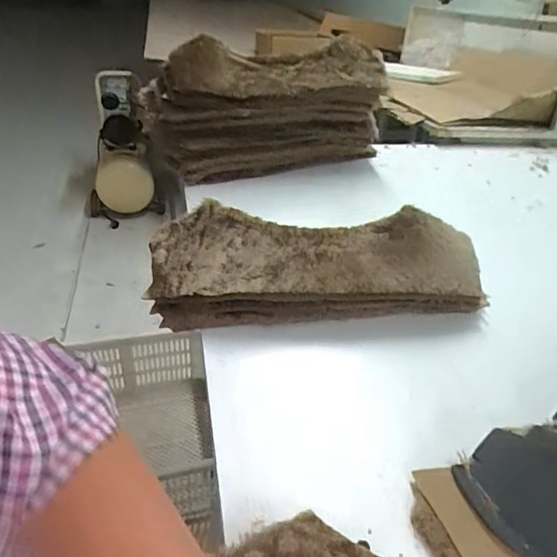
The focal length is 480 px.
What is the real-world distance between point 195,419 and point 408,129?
919 millimetres

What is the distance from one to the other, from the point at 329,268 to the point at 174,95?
1.274 ft

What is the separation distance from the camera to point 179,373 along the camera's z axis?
52.39 inches

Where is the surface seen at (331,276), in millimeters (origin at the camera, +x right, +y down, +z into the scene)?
(54, -2, 487)

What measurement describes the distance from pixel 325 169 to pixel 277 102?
0.137 meters

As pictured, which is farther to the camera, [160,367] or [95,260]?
[95,260]

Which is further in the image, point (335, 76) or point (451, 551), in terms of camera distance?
point (335, 76)

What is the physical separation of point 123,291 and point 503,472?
164.4cm

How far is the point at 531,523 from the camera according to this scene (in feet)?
1.003

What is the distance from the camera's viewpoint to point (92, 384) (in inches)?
12.03

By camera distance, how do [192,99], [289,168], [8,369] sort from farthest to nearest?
[289,168] → [192,99] → [8,369]

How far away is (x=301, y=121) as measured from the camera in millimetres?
764

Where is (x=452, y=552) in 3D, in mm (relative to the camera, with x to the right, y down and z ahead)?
(112, 175, 309)

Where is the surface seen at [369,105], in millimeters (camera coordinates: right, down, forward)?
(149, -283, 789)

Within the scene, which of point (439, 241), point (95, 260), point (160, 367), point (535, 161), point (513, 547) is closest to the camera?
point (513, 547)

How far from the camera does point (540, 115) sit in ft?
3.531

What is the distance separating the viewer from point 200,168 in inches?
29.57

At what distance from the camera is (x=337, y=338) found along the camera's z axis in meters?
0.486

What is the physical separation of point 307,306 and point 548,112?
2.962ft

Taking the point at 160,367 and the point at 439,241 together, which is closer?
the point at 439,241

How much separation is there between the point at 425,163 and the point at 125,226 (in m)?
1.406

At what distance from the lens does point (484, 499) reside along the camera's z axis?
32.5 cm

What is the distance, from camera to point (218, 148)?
0.734 meters
